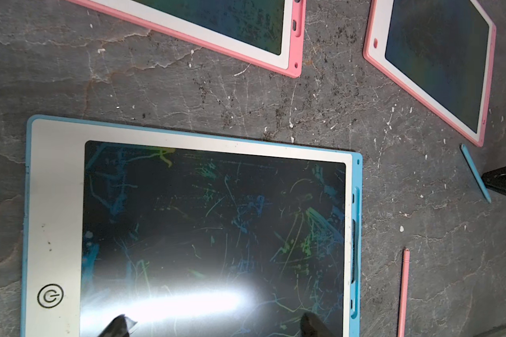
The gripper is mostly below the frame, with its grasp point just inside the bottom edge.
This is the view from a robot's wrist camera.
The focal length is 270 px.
**Question:** Report the distance the round button seen at (51, 291) lies ahead of the fingertips along the gripper's heading. Give it in cm. Roughly is fine.
**Answer:** Approx. 5 centimeters

**Question:** How far must I translate sideways so my jaws align with the round button seen at (51, 291) in cm? Roughly is fine.
**Answer:** 9 centimeters to the left

**Question:** does the smooth pink stylus seen at (406, 254) fall within 60 centimeters of gripper tips
**Answer:** Yes

